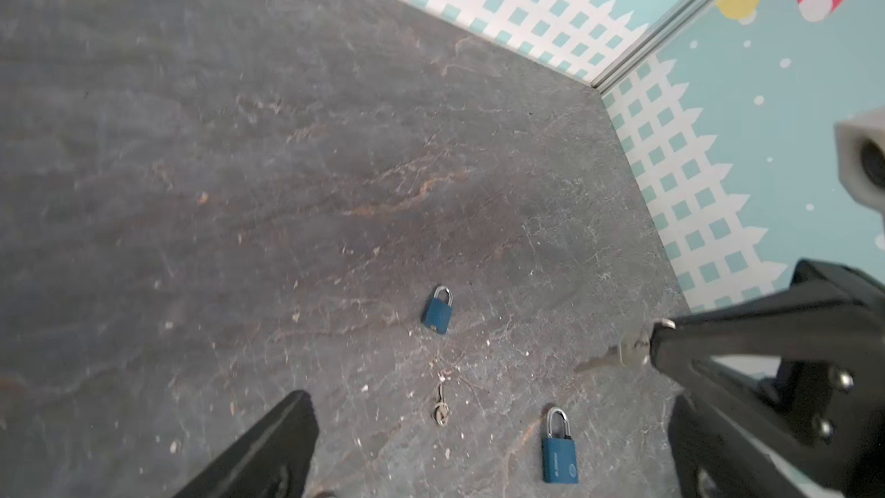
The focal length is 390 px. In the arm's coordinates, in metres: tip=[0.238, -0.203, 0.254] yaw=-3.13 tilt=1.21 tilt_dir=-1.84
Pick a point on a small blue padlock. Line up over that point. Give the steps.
Small blue padlock: pixel (558, 447)
Where the gripper would land: (266, 478)
Offset right in the image: about 0.254 m
Offset up in the image: about 0.028 m
Image right, in the arm's axes = (cos(yaw), sin(yaw)) = (cos(-3.13), sin(-3.13)) = (-1.000, -0.012)
Image up, in the arm's axes = (-sin(yaw), cos(yaw)) = (0.012, -1.000)
Move = offset right * image right + offset up * image up = 0.254 * (-1.000, -0.012) + 0.028 * (0.012, -1.000) = (-0.254, -0.031) m
New position = tip + move = (0.238, -0.203) + (-0.254, -0.031) = (-0.016, -0.234) m
Length of the move = sqrt((-0.254)^2 + (-0.031)^2) = 0.256 m
Lined up to begin with (within 0.02 m)? 0.256 >= 0.02, so no
